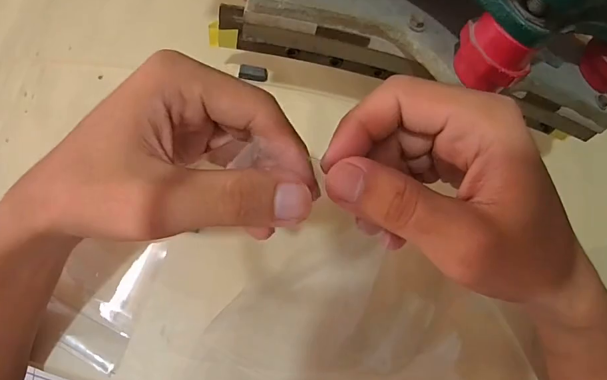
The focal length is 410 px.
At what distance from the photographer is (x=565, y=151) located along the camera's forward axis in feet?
1.258

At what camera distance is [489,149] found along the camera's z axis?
133 mm

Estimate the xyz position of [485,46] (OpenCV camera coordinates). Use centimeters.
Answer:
(8.8, -7.0, 17.7)

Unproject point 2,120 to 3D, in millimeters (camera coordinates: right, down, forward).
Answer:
(-259, -69, 286)

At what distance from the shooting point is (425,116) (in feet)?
0.464

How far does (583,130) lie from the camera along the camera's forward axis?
25.7cm

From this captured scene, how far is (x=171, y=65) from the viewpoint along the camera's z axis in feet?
0.468

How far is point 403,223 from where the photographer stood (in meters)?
0.139

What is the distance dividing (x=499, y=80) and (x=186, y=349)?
9.75 inches

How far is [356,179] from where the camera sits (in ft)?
0.485

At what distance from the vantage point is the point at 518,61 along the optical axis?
0.580 ft

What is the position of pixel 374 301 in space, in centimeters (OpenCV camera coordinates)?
(5.1, 7.8, 28.3)

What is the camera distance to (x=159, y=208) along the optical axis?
0.128 meters

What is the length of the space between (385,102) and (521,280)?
0.081 metres
